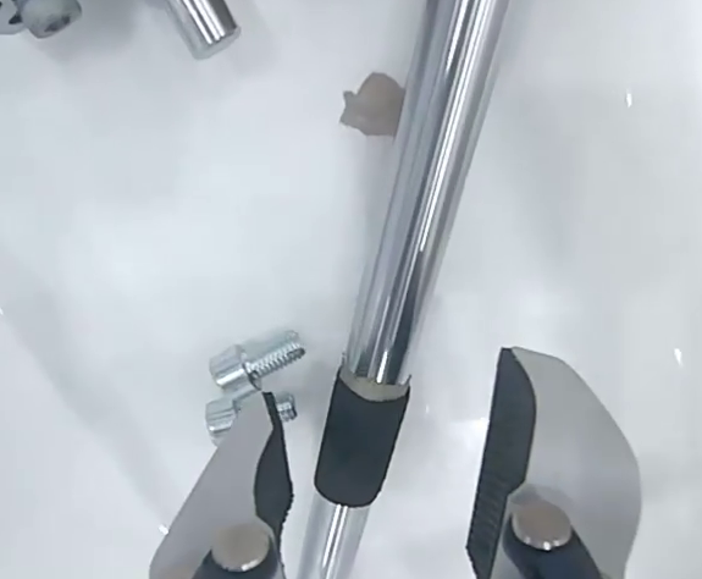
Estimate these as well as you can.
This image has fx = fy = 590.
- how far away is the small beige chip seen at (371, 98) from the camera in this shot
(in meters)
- approximately 0.127 m
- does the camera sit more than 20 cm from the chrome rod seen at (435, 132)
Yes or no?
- no
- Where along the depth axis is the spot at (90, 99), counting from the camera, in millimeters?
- approximately 134 mm
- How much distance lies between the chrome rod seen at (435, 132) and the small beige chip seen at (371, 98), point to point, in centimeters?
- approximately 1.8 cm
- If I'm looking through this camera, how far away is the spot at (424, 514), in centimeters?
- approximately 17.0 cm
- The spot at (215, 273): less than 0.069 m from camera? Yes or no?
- no
